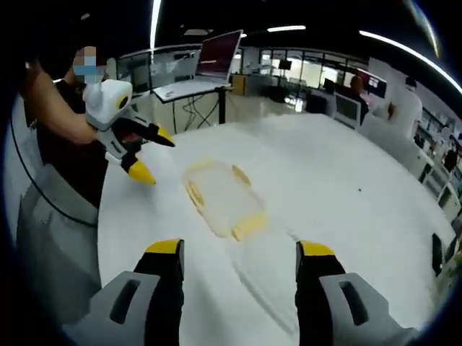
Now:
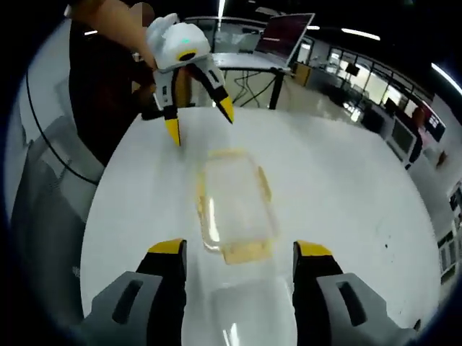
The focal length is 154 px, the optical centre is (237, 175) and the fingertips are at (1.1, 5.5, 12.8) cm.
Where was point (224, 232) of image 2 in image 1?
[225, 219]
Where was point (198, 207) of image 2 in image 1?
[197, 207]
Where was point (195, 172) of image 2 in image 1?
[182, 185]
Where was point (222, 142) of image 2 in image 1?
[194, 159]
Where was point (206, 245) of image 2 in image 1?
[216, 233]
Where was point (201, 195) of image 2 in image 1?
[197, 197]
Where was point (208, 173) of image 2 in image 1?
[195, 180]
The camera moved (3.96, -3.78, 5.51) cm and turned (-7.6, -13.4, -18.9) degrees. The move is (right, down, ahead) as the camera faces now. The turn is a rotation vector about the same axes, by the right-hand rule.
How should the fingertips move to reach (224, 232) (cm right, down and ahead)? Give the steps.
In image 1: (225, 219)
Lens distortion: small
With the camera's turn undone = (225, 219) rotated by (7.6, 13.4, 18.9) degrees = (250, 198)
Disparity in y = 198 - 232 = -34 px
Pixels from centre = 198 - 175 = 23 px
Depth = (focal length * move down - pixels from centre * move ahead) / disparity = (154 * (-3.78) - 23 * 5.51) / (-34) = (-582.12 - 126.73) / (-34) = -708.85 / (-34) = 20.8 cm
Right of the camera ~ -1.9 cm
Down from the camera ~ 8.2 cm
From the fingertips = (right, down, depth) - fingertips = (-1.9, 8.2, 20.8) - (1.1, 5.5, 12.8) = (-3.0, 2.7, 8.0) cm
Between the fingers? no
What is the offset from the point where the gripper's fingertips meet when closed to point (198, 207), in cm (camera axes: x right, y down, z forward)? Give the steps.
In image 1: (197, 207)
Lens distortion: small
With the camera's turn undone = (197, 207) rotated by (7.6, 13.4, 18.9) degrees = (229, 178)
Disparity in x = 229 - 198 = 31 px
Pixels from centre = 229 - 237 = -8 px
Depth = (focal length * move right - pixels from centre * move ahead) / disparity = (154 * 3.96 - (-8) * 5.51) / 31 = (609.84 - (-44.08)) / 31 = 653.92 / 31 = 21.1 cm
Right of the camera ~ -5.6 cm
Down from the camera ~ 4.6 cm
From the fingertips = (right, down, depth) - fingertips = (-5.6, 4.6, 21.1) - (1.1, 5.5, 12.8) = (-6.7, -0.9, 8.3) cm
Between the fingers? no
